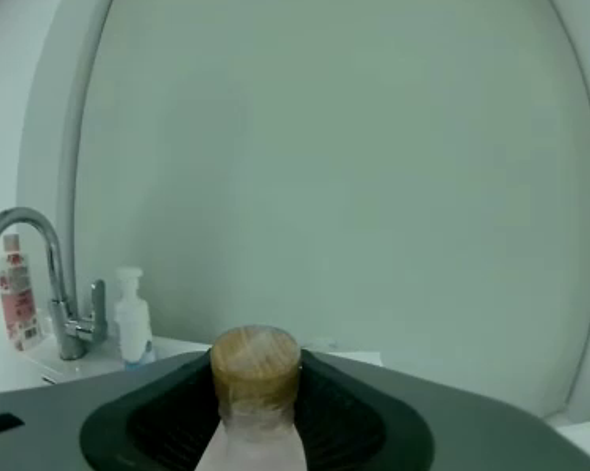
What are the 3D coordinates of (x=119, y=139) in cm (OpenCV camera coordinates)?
(-43.2, -24.4, 47.3)

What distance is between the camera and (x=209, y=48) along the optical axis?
17.93 inches

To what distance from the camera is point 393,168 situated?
17.89 inches

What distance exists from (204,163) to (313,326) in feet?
1.34

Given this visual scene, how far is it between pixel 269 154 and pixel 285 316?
331 mm

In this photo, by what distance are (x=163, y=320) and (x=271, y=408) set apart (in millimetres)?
511

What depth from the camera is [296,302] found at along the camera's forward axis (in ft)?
1.55

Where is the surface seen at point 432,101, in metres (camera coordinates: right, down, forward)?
(0.299, -0.277, 0.444)

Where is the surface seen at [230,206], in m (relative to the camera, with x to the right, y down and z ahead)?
(-0.131, -0.060, 0.469)

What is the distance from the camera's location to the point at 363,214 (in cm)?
46.0

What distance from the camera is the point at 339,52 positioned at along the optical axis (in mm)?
447

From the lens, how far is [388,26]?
1.440 ft

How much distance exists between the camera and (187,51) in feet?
1.50

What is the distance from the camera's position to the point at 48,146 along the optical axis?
1.310 ft

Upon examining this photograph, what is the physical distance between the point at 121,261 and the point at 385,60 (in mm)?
766

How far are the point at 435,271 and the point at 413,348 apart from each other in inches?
6.59

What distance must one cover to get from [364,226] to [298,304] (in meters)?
0.20

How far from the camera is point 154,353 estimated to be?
285 mm
